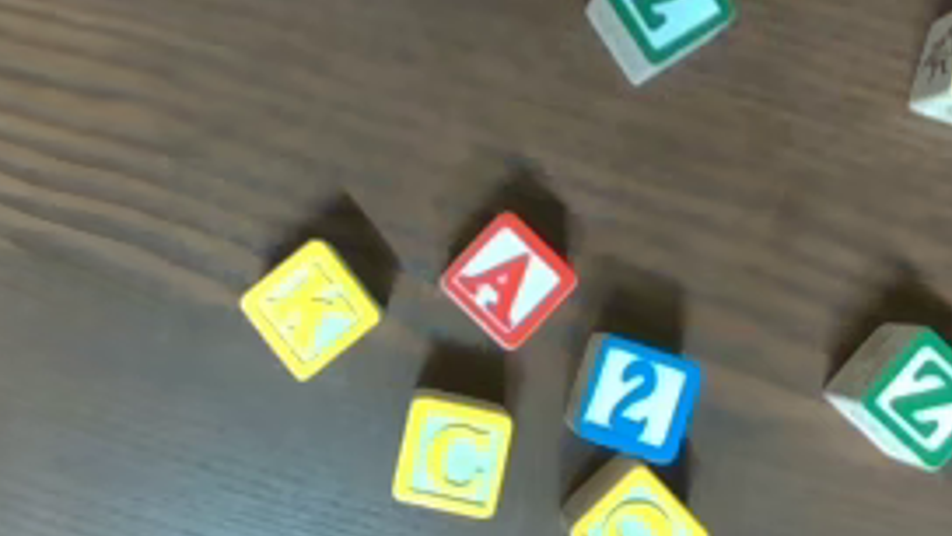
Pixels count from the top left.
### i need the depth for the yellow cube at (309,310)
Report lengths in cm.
Looks like 32.7 centimetres.

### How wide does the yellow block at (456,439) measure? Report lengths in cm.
The yellow block at (456,439): about 2.8 centimetres.

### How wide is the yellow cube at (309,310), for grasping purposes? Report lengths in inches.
About 1.2 inches across.

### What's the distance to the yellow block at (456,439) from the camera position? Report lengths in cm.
Looks like 32.4 centimetres.

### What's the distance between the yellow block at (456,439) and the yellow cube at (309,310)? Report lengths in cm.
My estimate is 5.6 centimetres.

